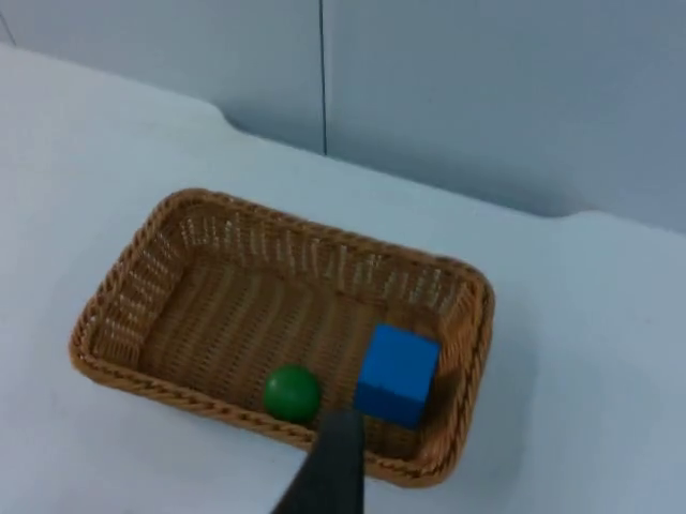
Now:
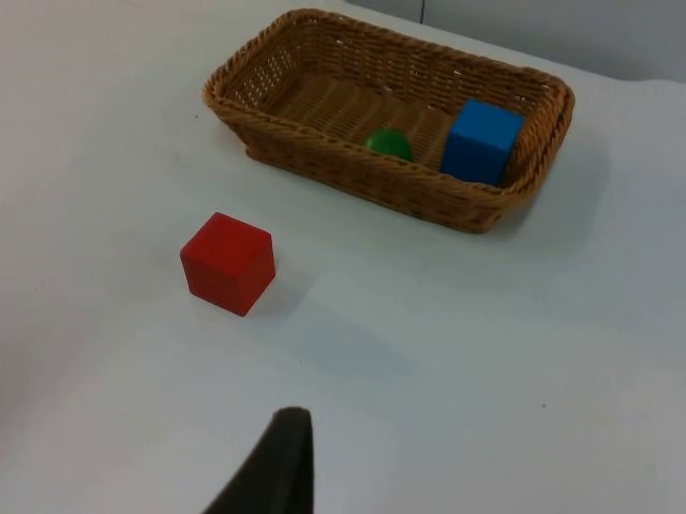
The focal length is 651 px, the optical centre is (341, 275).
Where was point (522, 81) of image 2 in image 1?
[436, 272]
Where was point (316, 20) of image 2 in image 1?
[201, 204]
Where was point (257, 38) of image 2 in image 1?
[131, 247]
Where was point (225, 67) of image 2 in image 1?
[94, 304]
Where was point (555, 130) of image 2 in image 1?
[475, 356]
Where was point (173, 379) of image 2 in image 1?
out of view
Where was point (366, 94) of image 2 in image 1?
[267, 282]
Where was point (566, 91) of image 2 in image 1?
[485, 290]
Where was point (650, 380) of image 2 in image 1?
out of view
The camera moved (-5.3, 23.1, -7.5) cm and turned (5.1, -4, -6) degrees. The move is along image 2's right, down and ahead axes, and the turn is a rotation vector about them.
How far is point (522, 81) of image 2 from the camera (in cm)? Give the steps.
Same point in image 1: (436, 272)
Lens distortion: small
Corrected for the turn = (436, 272) rotated by (-5.1, 4, 6) degrees = (480, 343)
Shift in y = 343 - 81 = 262 px
Pixels from centre = 343 - 275 = 68 px
Depth = (focal length × move down - pixels from centre × move ahead) / shift = (651 × 23.1 - 68 × (-7.5)) / 262 = (15038.1 - (-510)) / 262 = 15548.1 / 262 = 59.3 cm
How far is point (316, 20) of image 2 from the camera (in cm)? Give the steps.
Same point in image 1: (201, 204)
Lens distortion: small
Corrected for the turn = (201, 204) rotated by (-5.1, 4, 6) degrees = (254, 251)
Shift in y = 251 - 20 = 231 px
Pixels from centre = 251 - 275 = -24 px
Depth = (focal length × move down - pixels from centre × move ahead) / shift = (651 × 23.1 - (-24) × (-7.5)) / 231 = (15038.1 - 180) / 231 = 14858.1 / 231 = 64.3 cm
